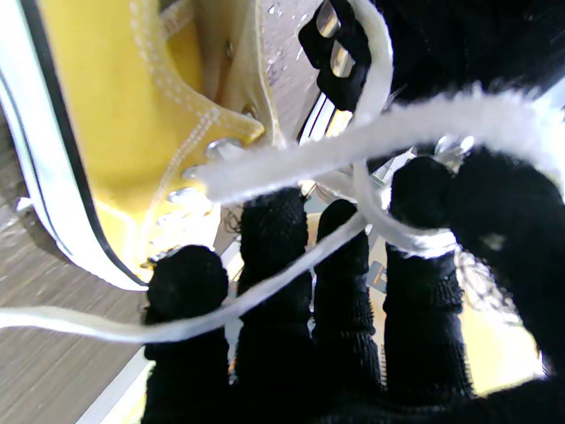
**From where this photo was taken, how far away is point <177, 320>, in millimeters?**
Approximately 92 millimeters.

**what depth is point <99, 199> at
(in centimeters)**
11.9 centimeters, roughly.

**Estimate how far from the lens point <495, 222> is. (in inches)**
Its depth is about 2.5 inches.

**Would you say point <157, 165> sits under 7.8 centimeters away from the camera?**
no

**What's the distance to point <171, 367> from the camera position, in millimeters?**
That's 97 millimeters.

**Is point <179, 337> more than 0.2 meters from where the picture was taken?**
no

